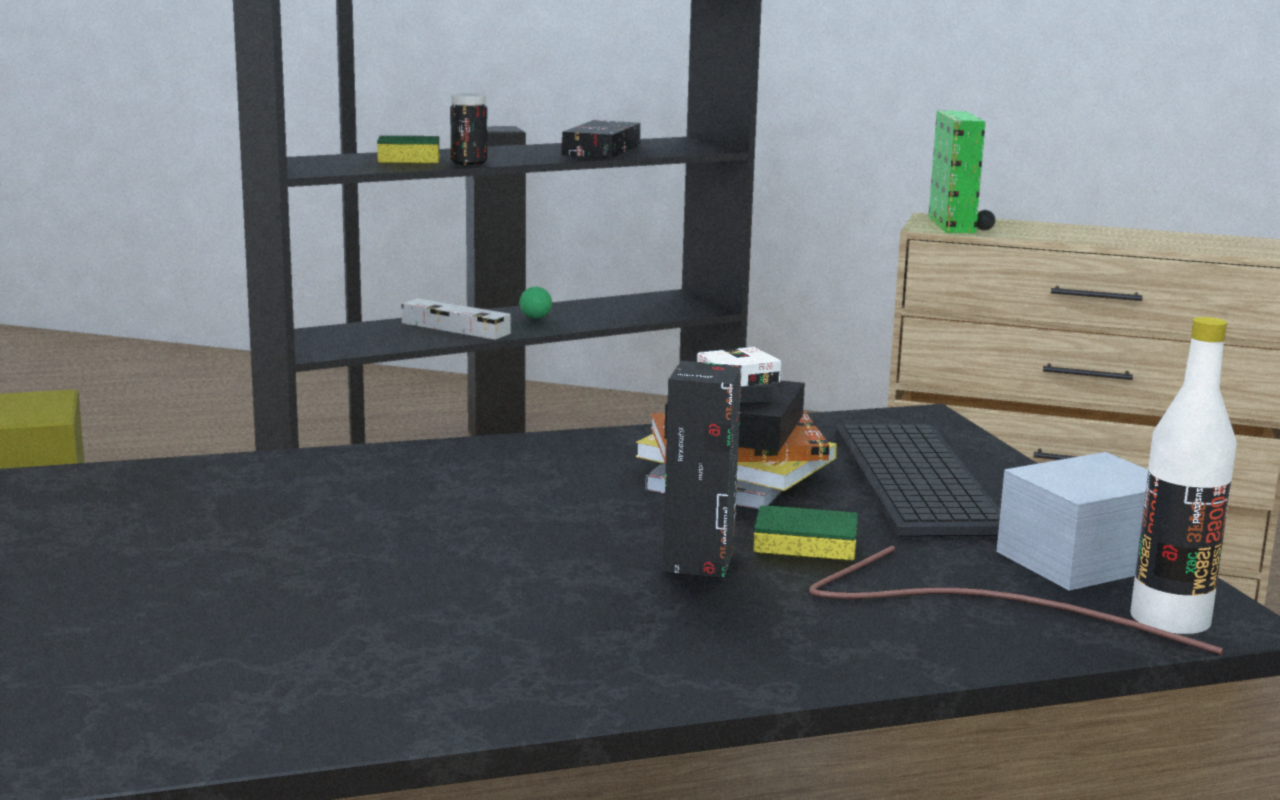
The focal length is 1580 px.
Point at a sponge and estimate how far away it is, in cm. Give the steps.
Position in the image: (805, 532)
Edges: (754, 528), (855, 536)
Size in the image = √((855 - 754)² + (536 - 528)²) = 101 px
True size ≈ 10.6 cm
Depth = focal length · true size / size in the image = 1580 · 10.6 / 101 = 165.8 cm
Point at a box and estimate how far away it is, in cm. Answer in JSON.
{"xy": [751, 363], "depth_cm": 185.8}
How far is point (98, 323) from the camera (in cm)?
503.7
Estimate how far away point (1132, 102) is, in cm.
398.0
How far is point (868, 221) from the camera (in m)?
4.251
